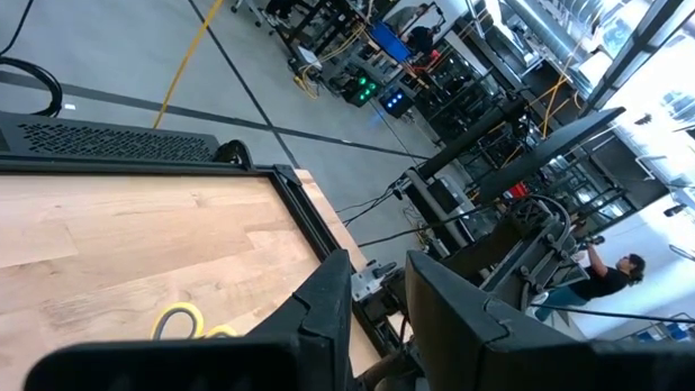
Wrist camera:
What depth does the camera see the spot at (111, 48) at? Use a full sentence.
The spot at (111, 48) lies at roughly 2.11 m from the camera.

Need to know the nearer one: the spot at (560, 41) or the spot at (123, 64). Use a full sentence.
Comparing how far the spot at (560, 41) and the spot at (123, 64) are from the camera, the nearer is the spot at (123, 64).

Given the spot at (9, 280) and the spot at (467, 139), return the one closer to the camera. Use a full sentence.
Between the spot at (467, 139) and the spot at (9, 280), the nearer to the camera turns out to be the spot at (9, 280).

Estimate depth: the spot at (442, 24). Use a full sentence.
The camera is separated from the spot at (442, 24) by 4.64 m.

What's the distance from my viewpoint to the spot at (644, 60)? Use a full sentence.
From where the picture was taken, the spot at (644, 60) is about 2.81 m away.

Find the distance between the spot at (644, 60) and the spot at (123, 64). Use a full sentence.
The distance from the spot at (644, 60) to the spot at (123, 64) is 3.69 m.

